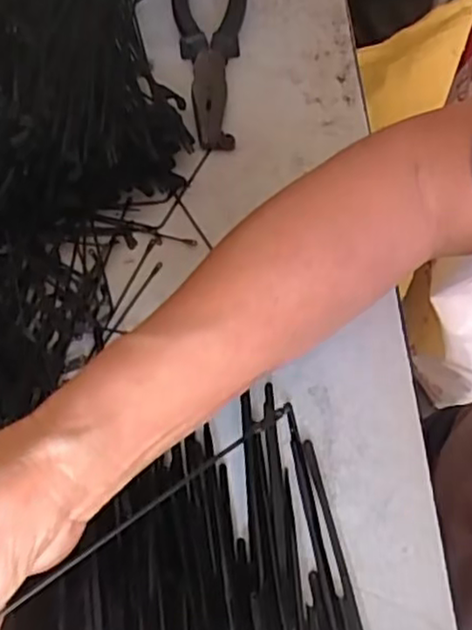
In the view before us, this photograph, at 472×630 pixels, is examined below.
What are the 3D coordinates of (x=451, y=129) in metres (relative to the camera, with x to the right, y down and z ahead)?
(0.096, -0.083, 0.288)

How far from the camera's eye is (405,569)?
0.29 m

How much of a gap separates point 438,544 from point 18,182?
0.877 feet

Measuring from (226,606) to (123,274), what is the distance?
0.17 metres

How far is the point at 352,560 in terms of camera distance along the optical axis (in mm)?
296

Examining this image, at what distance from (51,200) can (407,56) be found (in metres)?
0.40

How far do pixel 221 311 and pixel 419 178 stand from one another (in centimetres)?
10.9

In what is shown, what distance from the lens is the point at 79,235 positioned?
37.8 centimetres

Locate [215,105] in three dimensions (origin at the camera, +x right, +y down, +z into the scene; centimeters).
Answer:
(-1.3, -13.3, 41.0)

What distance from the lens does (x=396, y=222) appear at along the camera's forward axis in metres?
0.29

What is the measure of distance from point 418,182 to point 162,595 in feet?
0.65

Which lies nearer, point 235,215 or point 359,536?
point 359,536

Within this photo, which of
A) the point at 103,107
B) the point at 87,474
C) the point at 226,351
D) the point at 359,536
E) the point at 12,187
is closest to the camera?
the point at 87,474

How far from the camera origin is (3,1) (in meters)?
0.37

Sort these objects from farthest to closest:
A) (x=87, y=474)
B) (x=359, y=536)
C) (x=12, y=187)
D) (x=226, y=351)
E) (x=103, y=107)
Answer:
(x=103, y=107)
(x=12, y=187)
(x=359, y=536)
(x=226, y=351)
(x=87, y=474)

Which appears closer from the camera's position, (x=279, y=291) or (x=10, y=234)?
(x=279, y=291)

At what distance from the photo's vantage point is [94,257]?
36.4 cm

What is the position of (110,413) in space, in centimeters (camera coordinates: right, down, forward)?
(-4.2, 3.2, 23.3)

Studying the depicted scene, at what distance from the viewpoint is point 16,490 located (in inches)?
8.42

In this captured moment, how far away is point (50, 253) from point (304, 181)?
15.4cm

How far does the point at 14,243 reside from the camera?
35.4 centimetres

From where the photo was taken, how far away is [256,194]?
389 mm
